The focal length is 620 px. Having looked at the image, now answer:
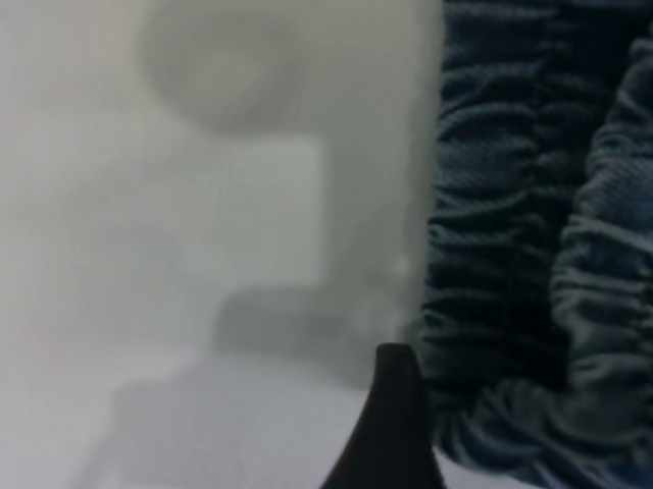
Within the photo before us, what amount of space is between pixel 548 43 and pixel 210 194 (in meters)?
0.070

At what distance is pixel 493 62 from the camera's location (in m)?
0.116

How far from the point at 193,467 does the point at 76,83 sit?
0.279ft

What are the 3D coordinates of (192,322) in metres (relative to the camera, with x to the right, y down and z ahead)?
(-0.030, 0.015, 0.134)

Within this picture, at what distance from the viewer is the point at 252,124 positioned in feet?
0.415

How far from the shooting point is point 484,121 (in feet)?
0.385

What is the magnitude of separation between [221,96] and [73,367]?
65 millimetres

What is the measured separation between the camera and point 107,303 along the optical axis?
0.131m

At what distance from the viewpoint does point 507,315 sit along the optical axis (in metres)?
0.116

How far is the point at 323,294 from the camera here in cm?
13.5

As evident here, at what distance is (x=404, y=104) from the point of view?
128 mm

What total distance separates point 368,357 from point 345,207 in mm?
34

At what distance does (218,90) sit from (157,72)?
12 millimetres

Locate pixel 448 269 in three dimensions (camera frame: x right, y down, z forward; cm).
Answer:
(2.2, 0.3, 12.2)

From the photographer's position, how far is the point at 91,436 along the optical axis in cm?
13.7

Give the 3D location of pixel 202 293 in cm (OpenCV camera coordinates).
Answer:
(-2.8, 0.9, 13.3)

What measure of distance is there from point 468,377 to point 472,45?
6.2cm

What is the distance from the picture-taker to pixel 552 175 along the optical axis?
0.114 meters
